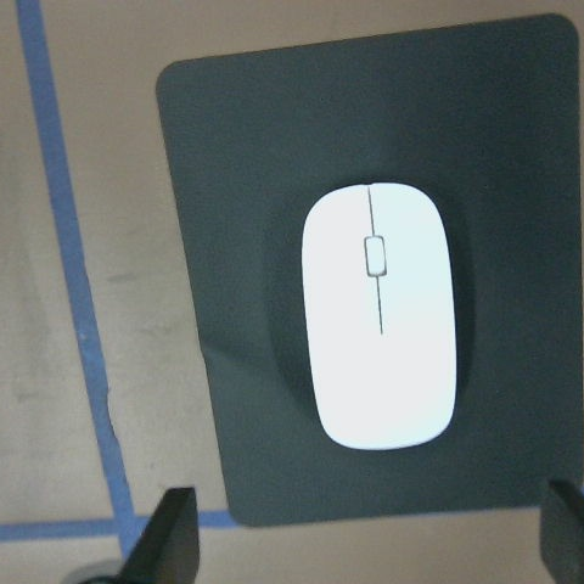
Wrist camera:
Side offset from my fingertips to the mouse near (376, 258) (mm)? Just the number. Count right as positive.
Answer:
+8
